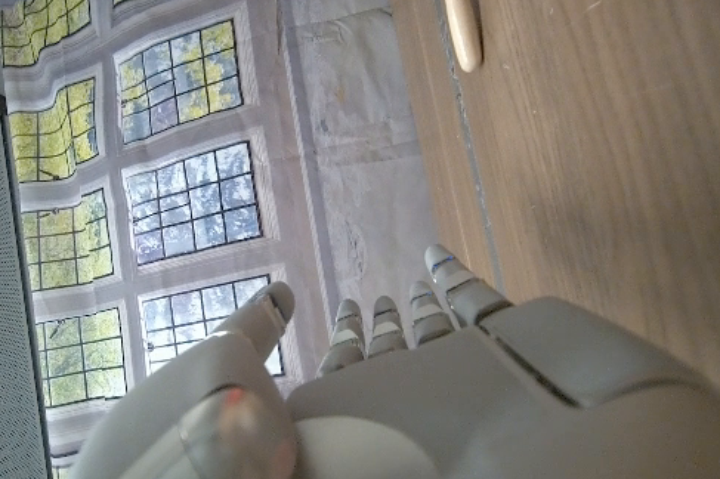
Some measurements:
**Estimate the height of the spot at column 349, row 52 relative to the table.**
8.4 centimeters.

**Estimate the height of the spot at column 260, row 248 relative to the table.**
30.4 centimeters.

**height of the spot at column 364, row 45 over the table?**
5.6 centimeters.

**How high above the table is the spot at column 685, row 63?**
0.0 centimeters.

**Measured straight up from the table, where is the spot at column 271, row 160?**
25.6 centimeters.

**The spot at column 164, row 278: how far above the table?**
50.3 centimeters.

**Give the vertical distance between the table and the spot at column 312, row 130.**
17.4 centimeters.

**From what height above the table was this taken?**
9.6 centimeters.

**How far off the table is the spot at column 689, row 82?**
0.0 centimeters.

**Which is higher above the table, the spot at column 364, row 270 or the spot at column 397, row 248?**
The spot at column 364, row 270.

